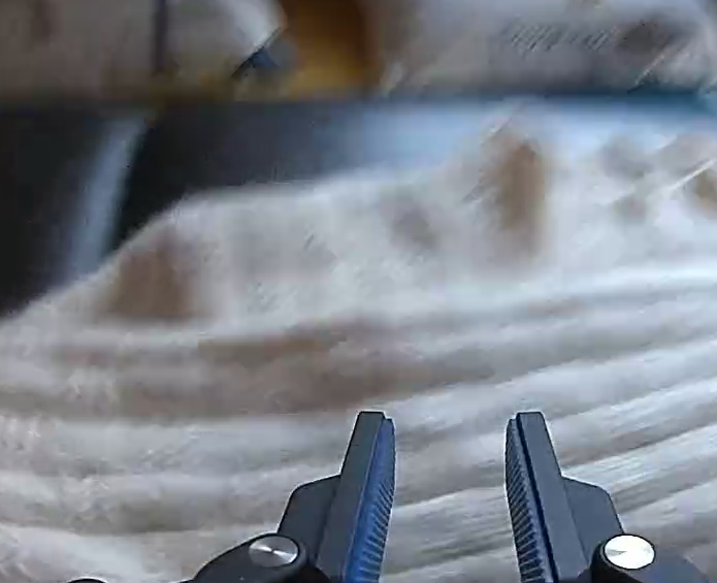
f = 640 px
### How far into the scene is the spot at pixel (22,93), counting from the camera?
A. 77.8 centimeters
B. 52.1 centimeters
B

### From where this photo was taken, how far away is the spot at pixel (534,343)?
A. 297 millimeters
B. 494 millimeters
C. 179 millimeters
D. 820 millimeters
C

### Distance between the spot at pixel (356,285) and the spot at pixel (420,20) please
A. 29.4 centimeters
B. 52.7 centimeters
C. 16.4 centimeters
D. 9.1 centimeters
B

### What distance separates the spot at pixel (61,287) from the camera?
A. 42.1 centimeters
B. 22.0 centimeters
B

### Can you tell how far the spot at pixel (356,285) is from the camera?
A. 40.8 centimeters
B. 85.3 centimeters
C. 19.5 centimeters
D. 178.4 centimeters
C

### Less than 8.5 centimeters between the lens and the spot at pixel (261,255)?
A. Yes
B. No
B

